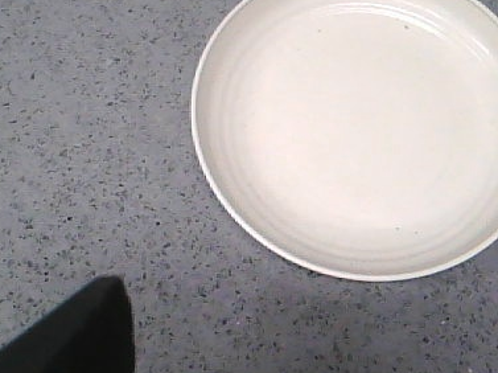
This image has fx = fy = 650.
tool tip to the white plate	0.262 meters.
